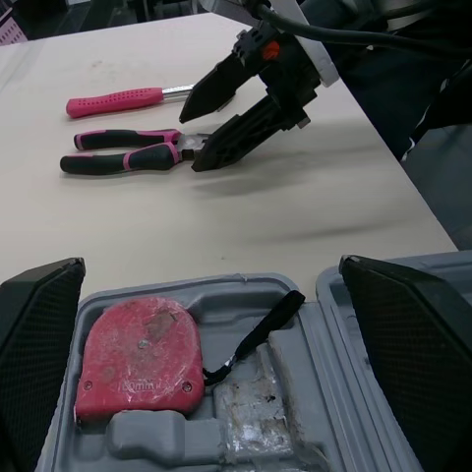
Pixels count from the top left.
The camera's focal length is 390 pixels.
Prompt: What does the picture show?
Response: A robot gripper reaches over a pale table toward pliers and a pink-handled tool, with a tape measure in a grey tool case in the foreground.

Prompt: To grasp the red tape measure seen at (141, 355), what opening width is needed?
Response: 60 millimetres

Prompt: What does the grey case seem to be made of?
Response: Molded plastic

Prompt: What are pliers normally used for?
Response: Gripping, bending or cutting things

